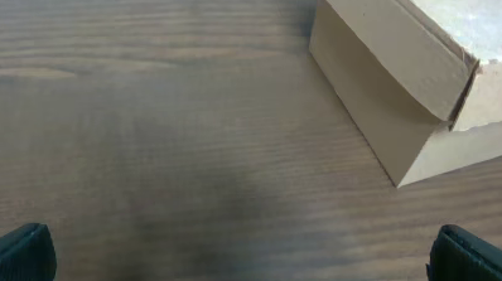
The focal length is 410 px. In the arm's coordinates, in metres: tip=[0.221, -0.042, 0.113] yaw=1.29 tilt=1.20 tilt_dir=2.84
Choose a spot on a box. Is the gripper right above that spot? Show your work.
Box: pixel (476, 44)
Going straight down, the gripper lands: below the image
Offset right in the image ~ 0.104 m
Offset up in the image ~ 0.099 m
Image right, in the arm's axes = (cos(yaw), sin(yaw)) = (cos(1.29), sin(1.29)) = (0.277, 0.961)
Image up, in the arm's axes = (-sin(yaw), cos(yaw)) = (-0.961, 0.277)
Move = offset right * image right + offset up * image up = 0.104 * (0.277, 0.961) + 0.099 * (-0.961, 0.277) = (-0.066, 0.127) m
New position = tip + move = (0.221, -0.042) + (-0.066, 0.127) = (0.155, 0.085) m
Distance to move = sqrt((-0.066)**2 + 0.127**2) = 0.143 m
Lined up (within 0.02 m)? 0.143 >= 0.02, so no
